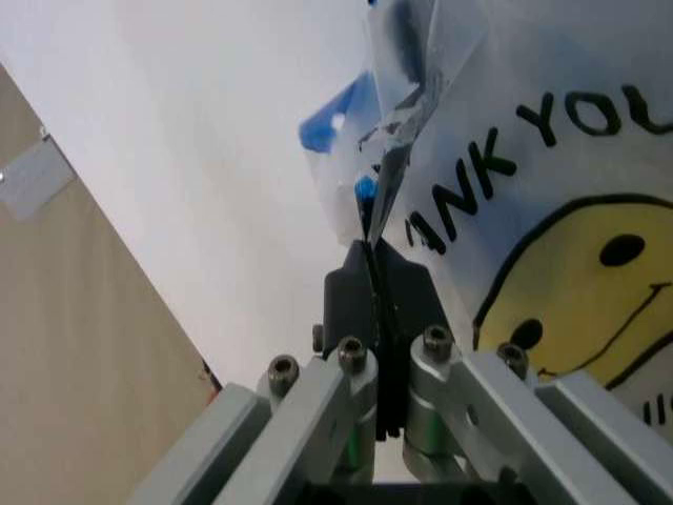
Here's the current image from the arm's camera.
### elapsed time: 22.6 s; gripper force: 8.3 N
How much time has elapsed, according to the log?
22.6 s

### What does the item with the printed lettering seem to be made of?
Thin plastic

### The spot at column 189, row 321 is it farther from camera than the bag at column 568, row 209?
yes

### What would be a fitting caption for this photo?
A robotic gripper pinches part of a plastic bag with a smiley face on it.

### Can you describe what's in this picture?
A gripper with black fingertips and grey metal arms holds a bit of a whitish plastic bag printed with black lettering and a yellow smiley face, over a white surface with a tan area to the left.

